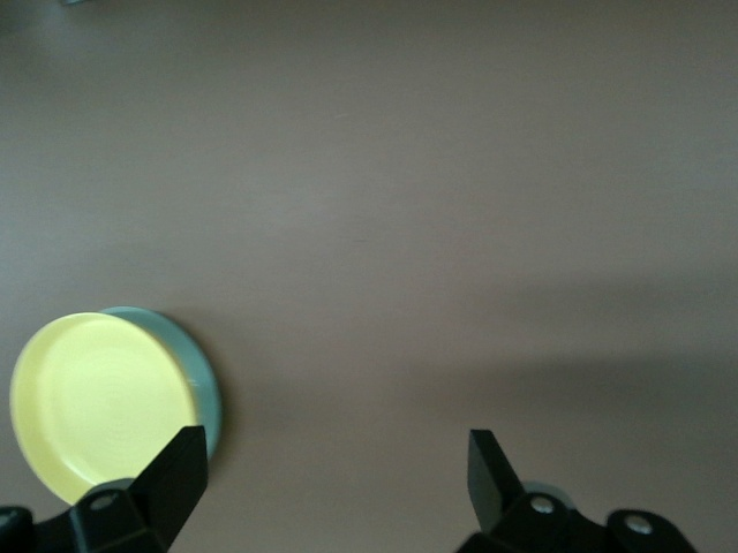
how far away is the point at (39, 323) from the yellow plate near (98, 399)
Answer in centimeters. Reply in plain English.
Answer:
Around 10.8cm, point to point.
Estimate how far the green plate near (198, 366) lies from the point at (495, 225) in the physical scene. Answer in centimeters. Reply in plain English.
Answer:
Best guess: 27.5cm.
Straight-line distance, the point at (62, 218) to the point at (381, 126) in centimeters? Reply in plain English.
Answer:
Approximately 32.1cm.
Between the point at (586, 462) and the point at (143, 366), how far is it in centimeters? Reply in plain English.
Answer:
I'd say 37.6cm.
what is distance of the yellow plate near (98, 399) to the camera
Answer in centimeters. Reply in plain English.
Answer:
Estimated at 41.2cm.
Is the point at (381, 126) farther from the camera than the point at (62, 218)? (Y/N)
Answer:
N
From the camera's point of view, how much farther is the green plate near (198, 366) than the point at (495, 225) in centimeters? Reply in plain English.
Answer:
5.1cm behind.
